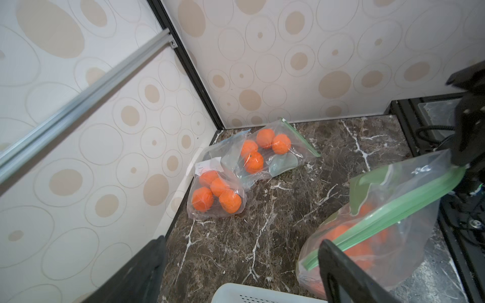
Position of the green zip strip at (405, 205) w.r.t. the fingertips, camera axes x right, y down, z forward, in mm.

(191, 9, 101)

